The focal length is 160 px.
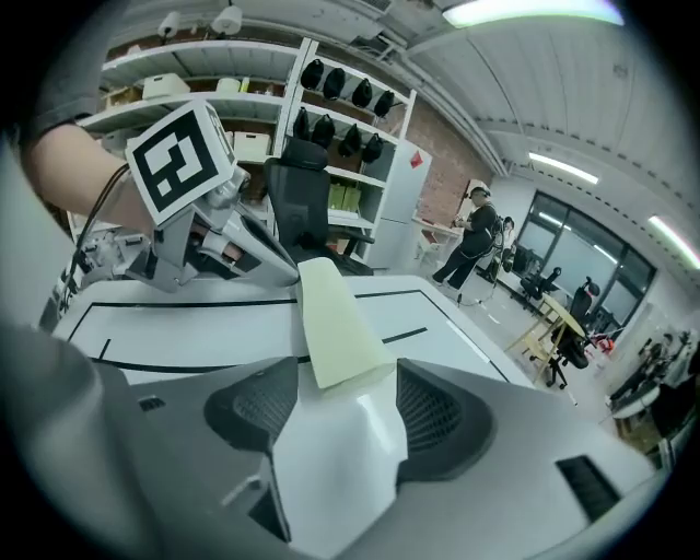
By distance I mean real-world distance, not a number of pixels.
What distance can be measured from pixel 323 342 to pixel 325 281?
0.254 feet

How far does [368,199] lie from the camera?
1.679 metres

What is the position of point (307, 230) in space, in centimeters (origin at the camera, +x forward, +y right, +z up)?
(99.1, -25.9, 29.6)

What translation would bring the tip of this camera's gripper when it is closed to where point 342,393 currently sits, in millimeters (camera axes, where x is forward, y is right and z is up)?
(6, 2, -36)

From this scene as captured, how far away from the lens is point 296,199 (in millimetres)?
867

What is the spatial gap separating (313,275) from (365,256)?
1.686 meters

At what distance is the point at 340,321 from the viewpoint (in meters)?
0.140

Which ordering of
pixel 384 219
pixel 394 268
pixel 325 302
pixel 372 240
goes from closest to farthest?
pixel 325 302, pixel 372 240, pixel 384 219, pixel 394 268

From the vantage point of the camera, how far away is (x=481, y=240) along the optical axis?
1653 millimetres

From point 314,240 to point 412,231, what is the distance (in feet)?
5.713

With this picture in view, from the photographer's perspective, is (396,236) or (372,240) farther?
(396,236)

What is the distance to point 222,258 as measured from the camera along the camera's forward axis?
0.124 metres

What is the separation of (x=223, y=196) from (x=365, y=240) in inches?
41.17

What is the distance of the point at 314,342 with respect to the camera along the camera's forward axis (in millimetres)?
121

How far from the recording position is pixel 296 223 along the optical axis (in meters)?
0.906

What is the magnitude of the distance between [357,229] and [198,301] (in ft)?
5.917

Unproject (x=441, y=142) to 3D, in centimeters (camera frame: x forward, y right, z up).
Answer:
(206.1, 152.0, 223.2)

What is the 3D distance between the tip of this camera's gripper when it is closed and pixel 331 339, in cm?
1.9

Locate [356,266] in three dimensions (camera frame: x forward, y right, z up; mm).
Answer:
(1068, 44, 73)

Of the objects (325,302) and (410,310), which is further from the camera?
(410,310)

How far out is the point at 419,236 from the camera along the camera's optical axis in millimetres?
2207

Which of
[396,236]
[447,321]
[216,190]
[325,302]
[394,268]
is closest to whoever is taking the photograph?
[216,190]

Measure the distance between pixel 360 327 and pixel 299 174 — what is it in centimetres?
98.3

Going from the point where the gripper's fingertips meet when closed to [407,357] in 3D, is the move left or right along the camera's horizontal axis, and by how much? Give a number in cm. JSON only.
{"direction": "right", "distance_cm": 6.8}

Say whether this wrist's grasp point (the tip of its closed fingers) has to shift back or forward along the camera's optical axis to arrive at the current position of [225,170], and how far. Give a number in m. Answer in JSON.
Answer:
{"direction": "back", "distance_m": 0.023}

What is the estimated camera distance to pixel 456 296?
6.729ft

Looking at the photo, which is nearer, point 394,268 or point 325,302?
point 325,302
